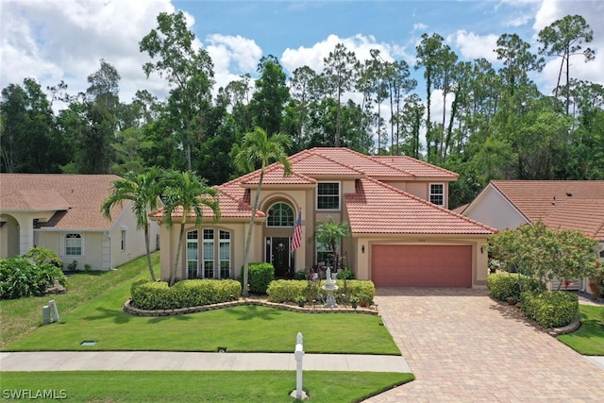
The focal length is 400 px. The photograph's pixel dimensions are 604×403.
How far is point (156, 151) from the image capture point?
4175 cm

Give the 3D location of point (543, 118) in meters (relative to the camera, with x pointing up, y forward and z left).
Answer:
(7.29, 35.19, -21.16)

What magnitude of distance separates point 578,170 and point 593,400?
34.3m

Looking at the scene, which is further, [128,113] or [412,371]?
[128,113]

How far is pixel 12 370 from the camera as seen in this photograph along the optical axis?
10.3 m

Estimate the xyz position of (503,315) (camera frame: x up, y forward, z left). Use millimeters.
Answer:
(-4284, 15039, -7559)

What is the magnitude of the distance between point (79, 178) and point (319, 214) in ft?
58.6

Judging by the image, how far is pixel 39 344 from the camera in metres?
12.1

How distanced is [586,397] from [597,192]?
886 inches

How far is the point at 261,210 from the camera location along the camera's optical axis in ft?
66.2

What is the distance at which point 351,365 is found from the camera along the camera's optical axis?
34.2 feet

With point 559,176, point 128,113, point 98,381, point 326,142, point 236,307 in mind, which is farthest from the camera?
point 128,113

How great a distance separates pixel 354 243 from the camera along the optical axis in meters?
19.8

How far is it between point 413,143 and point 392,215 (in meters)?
32.0

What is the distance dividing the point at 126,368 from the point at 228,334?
3.24m

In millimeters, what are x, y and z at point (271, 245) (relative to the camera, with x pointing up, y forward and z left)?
(-2268, 20500, 1568)

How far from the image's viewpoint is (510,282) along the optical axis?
16844 mm

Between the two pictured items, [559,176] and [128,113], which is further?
[128,113]

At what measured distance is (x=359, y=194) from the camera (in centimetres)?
2158

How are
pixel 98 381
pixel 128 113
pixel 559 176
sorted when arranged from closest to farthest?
pixel 98 381 < pixel 559 176 < pixel 128 113

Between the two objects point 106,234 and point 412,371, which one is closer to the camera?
point 412,371

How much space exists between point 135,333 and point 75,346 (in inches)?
67.8

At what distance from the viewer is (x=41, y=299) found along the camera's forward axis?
17.2 m
